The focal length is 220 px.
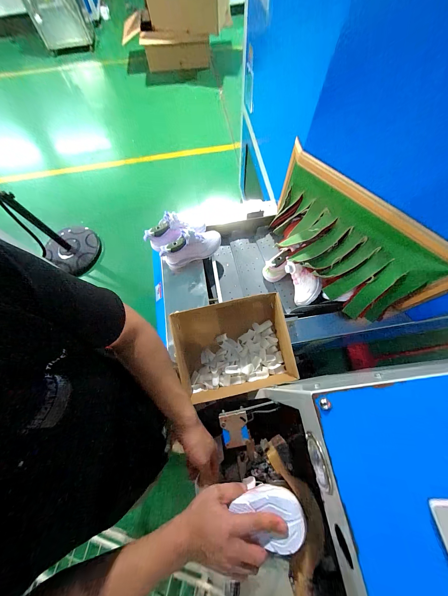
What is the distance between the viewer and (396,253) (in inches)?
24.42

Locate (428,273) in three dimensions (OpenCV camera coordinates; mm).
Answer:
(543, -65, 593)

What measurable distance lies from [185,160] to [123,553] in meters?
2.415

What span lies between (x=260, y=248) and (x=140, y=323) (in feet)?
2.094

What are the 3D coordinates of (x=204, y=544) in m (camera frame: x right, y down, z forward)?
(-0.029, 0.364, 0.329)

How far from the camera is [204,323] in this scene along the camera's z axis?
0.726 meters

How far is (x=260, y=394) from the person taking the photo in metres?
0.582

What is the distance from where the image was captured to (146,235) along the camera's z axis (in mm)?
791

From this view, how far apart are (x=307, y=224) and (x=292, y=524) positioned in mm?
739

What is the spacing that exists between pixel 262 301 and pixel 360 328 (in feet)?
1.141

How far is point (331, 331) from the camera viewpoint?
74.1 cm

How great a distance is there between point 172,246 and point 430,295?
2.585 feet

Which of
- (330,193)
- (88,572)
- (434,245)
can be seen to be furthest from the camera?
(330,193)

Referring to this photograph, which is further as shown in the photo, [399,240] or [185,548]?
[399,240]

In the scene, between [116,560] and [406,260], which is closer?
[116,560]

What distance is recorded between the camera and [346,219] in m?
0.671

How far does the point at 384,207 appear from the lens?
0.593 metres

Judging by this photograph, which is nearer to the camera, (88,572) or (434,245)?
(88,572)

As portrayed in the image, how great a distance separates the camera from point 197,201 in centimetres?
234.2

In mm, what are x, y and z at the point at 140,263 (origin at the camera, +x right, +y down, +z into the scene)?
(-895, -374, 2403)

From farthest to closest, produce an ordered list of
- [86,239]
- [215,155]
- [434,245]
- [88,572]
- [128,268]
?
[128,268] > [215,155] > [86,239] > [434,245] > [88,572]

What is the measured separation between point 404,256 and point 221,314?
0.541 meters

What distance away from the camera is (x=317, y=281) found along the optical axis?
2.414 feet
